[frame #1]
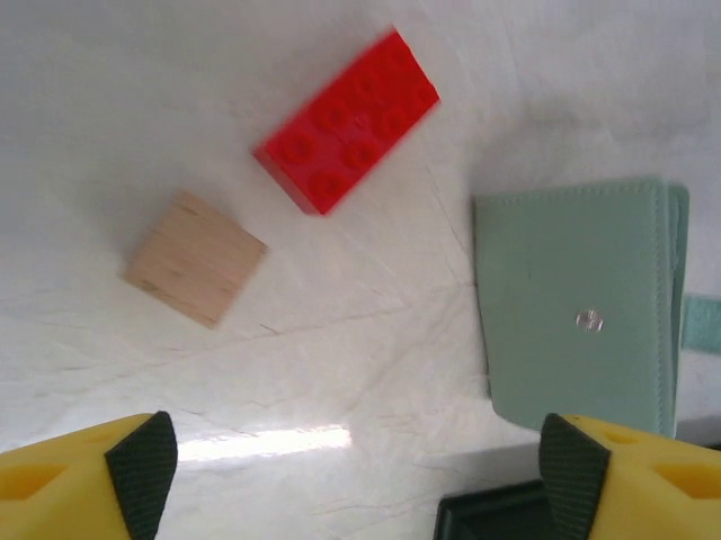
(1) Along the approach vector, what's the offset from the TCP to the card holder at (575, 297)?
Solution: 81 millimeters
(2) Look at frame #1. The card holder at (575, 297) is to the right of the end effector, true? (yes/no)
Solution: yes
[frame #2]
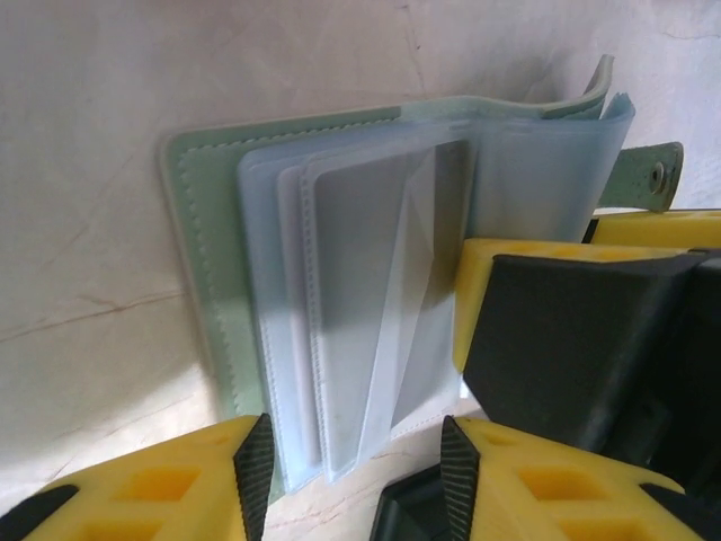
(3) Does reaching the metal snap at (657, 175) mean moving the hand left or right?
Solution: right
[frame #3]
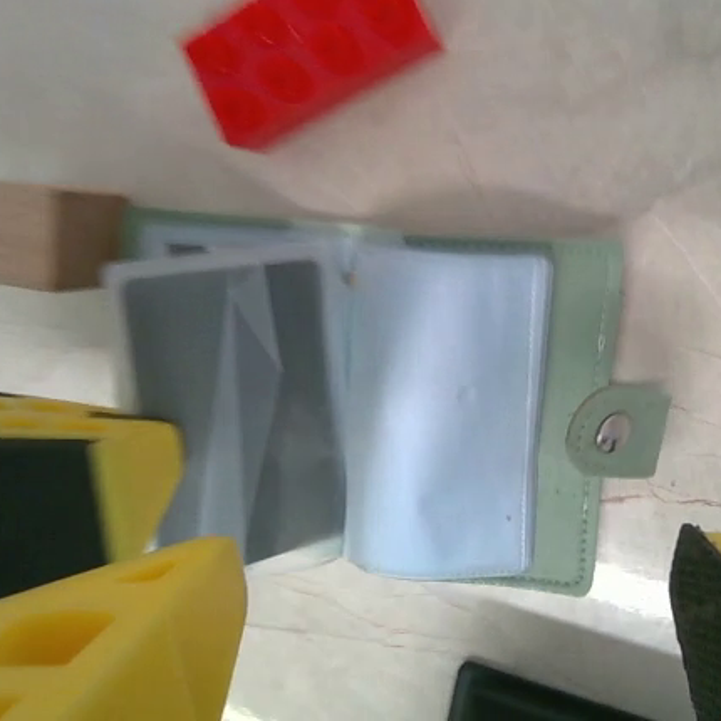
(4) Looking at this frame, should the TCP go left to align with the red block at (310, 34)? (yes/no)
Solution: yes
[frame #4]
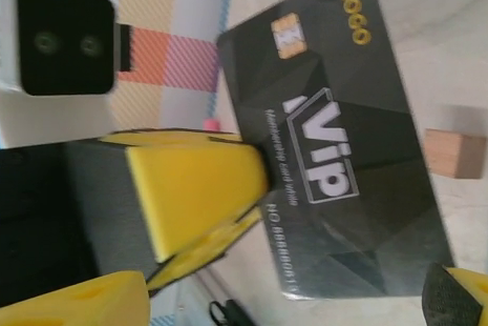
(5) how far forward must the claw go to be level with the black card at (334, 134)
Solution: 33 millimeters
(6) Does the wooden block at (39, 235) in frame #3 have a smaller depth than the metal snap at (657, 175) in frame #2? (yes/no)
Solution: no
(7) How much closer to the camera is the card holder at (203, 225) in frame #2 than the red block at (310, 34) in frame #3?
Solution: 78 millimeters
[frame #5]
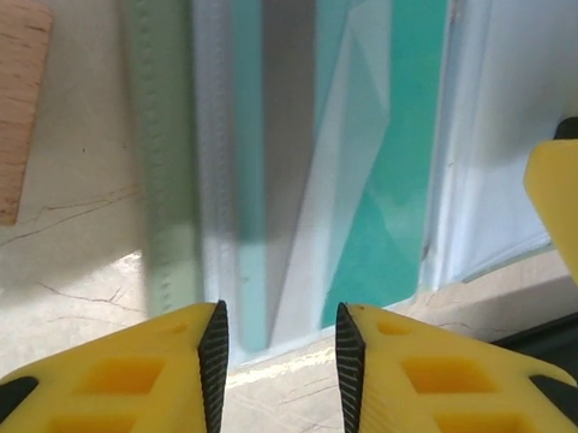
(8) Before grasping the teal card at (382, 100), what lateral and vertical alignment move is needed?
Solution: 24 millimeters right, then 33 millimeters up
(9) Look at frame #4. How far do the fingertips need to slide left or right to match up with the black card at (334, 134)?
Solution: 13 millimeters right
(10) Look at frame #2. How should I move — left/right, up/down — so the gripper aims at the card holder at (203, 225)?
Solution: 32 millimeters left, then 41 millimeters up
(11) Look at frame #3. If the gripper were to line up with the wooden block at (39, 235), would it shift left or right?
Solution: left
